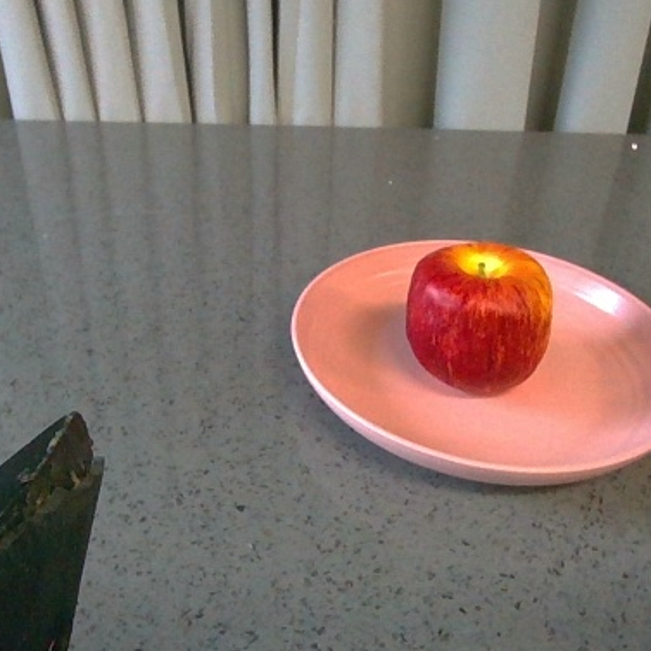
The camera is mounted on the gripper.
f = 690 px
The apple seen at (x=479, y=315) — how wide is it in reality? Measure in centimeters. roughly 6.6 centimeters
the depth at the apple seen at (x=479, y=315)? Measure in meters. roughly 0.302 meters
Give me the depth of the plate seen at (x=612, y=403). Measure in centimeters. roughly 33.2 centimeters
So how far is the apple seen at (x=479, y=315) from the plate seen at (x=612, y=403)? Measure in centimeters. roughly 9.0 centimeters
